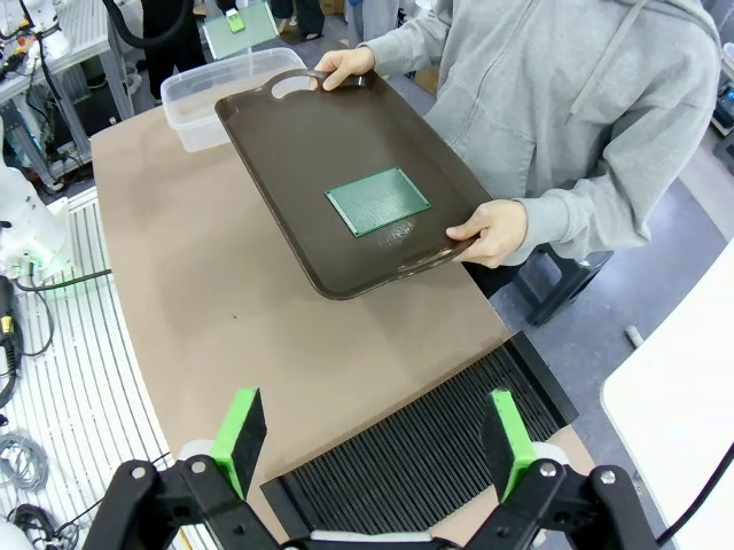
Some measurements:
**Question:** Camera distance of the black rack near (436, 457)?
**Answer:** Around 22.8 inches.

**Question:** Camera distance of pixel (656, 110)?
**Answer:** Around 16.9 inches.

**Question:** Camera distance of pixel (638, 252)?
**Answer:** Around 79.3 inches.

**Question:** Camera distance of pixel (485, 135)?
**Answer:** Around 25.4 inches.

**Question:** Camera distance of pixel (265, 248)?
**Answer:** Around 28.9 inches.

**Question:** Camera distance of pixel (446, 503)?
**Answer:** Around 21.6 inches.

**Question:** Is pixel (169, 431) in front of pixel (462, 156), as seen from the camera? Reply YES or NO.
**Answer:** YES.

**Question:** Distance of pixel (169, 431) relative to the black rack near (436, 457)?
**Answer:** Around 16.3 inches.

